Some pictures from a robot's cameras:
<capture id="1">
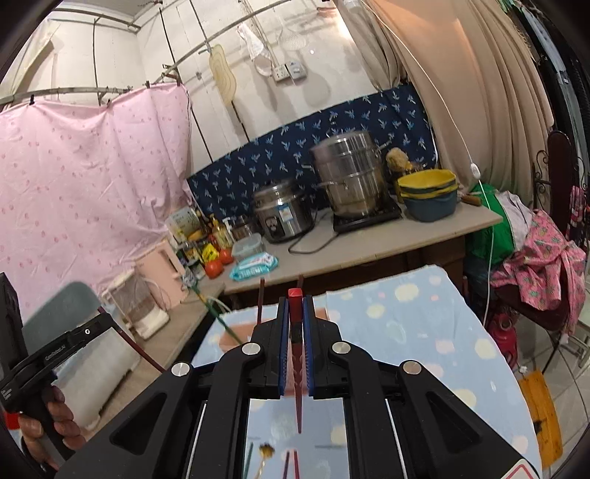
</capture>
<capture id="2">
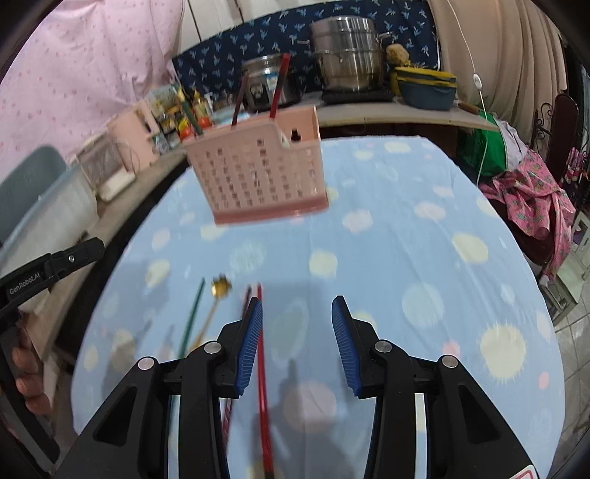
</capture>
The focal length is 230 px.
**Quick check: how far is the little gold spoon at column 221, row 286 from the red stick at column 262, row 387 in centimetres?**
12.9 cm

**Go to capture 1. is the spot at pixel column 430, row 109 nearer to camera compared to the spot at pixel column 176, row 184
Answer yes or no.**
yes

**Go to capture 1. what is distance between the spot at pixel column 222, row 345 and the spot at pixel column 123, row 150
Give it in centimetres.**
116.2 cm

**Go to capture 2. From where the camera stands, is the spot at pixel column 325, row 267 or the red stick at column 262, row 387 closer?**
the red stick at column 262, row 387

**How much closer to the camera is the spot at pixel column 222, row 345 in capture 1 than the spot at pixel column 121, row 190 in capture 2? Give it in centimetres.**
21.0 cm

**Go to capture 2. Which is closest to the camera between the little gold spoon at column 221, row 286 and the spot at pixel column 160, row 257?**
the little gold spoon at column 221, row 286

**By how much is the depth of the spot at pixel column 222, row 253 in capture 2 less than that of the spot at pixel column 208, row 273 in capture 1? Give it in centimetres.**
67.2 cm

